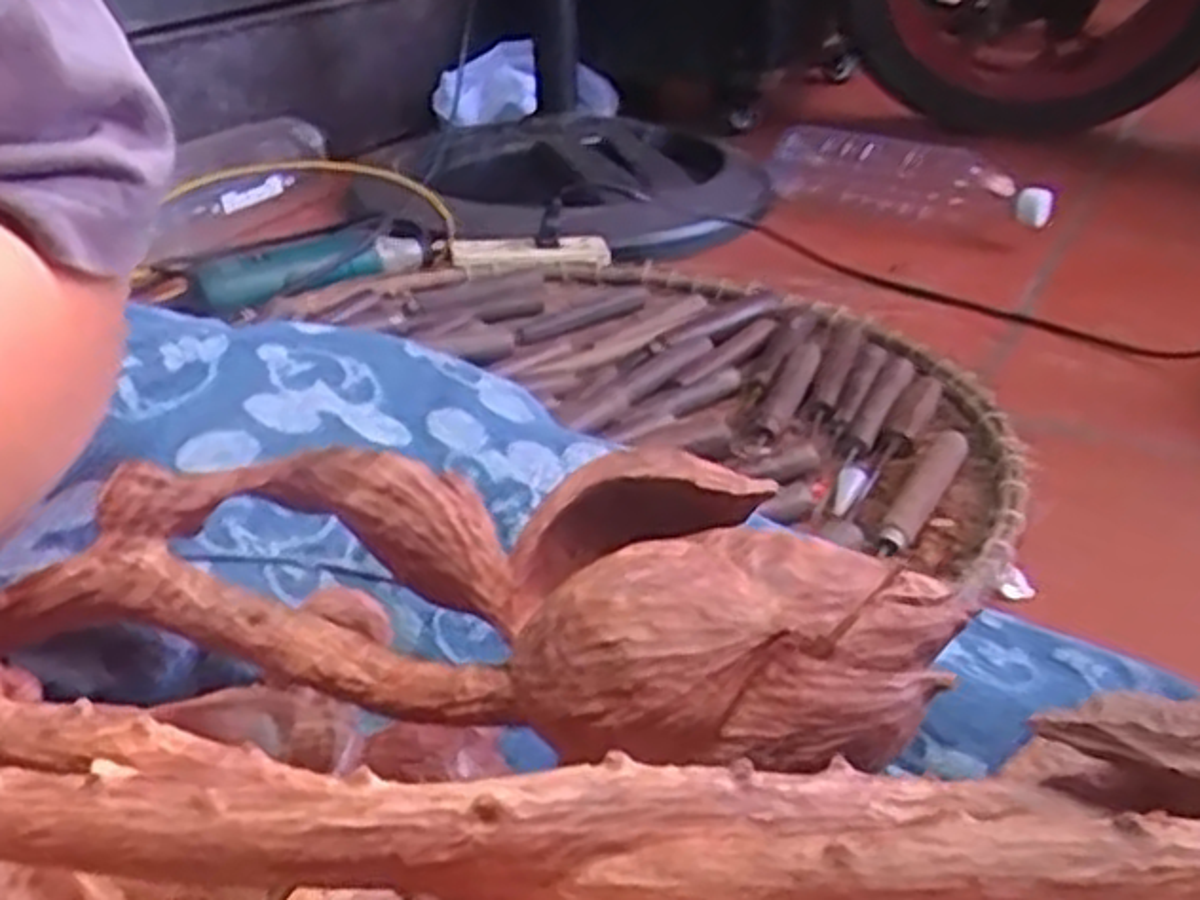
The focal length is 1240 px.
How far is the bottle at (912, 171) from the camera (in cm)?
111.7
